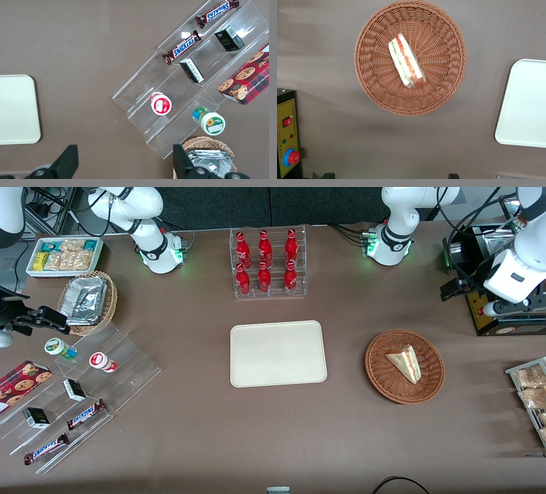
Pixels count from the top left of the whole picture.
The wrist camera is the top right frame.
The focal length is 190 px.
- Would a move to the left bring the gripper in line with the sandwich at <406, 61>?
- no
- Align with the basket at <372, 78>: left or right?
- The basket at <372, 78> lies to the gripper's left.
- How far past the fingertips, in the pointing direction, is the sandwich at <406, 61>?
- Depth-wise, along the approach, the sandwich at <406, 61> lies in front of the fingers by 32.3 cm.
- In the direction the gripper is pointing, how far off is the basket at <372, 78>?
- Looking down the gripper's axis, the fingertips are behind the basket at <372, 78> by 41.3 cm.
